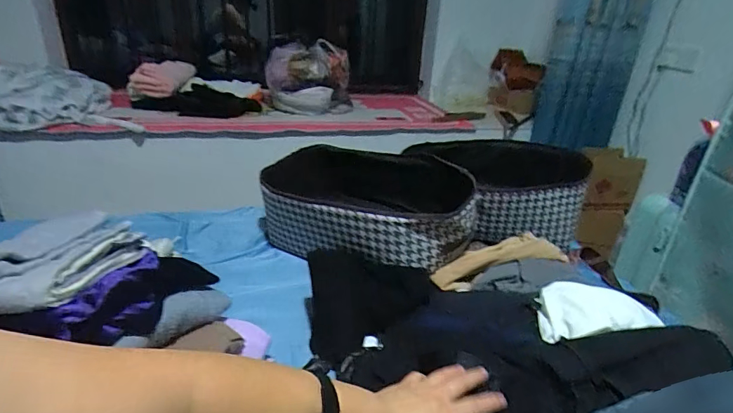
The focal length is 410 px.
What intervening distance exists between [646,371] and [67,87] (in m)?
2.15

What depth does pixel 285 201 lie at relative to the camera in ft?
2.83

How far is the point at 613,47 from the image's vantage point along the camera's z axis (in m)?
1.70

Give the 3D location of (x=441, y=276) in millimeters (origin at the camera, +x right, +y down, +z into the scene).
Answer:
(138, 129, 747)

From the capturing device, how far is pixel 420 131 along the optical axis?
2.05 metres

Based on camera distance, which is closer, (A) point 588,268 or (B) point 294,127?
(A) point 588,268

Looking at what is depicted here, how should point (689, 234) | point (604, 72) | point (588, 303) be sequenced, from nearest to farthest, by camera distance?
point (588, 303) → point (689, 234) → point (604, 72)

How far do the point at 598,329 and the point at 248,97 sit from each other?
2.03 m

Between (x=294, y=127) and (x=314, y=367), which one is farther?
(x=294, y=127)

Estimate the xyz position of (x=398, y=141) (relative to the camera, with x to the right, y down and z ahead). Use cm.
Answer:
(15.9, -32.2, 201.3)

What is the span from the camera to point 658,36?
1.66 m

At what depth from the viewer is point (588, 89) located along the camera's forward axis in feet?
5.96

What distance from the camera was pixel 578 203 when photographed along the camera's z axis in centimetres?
95.0

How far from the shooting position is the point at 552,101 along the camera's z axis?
6.317 feet

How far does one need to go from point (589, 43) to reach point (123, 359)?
1.93m

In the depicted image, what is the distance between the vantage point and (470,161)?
1.20 meters

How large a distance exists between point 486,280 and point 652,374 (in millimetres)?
274

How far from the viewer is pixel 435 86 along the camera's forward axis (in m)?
2.41

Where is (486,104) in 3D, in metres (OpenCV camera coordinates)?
(0.685, -0.581, 2.307)

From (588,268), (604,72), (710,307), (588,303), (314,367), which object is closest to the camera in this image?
(314,367)

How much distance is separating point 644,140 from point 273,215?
1.89 meters

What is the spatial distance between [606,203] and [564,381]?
1.64m

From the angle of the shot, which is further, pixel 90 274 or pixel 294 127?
pixel 294 127
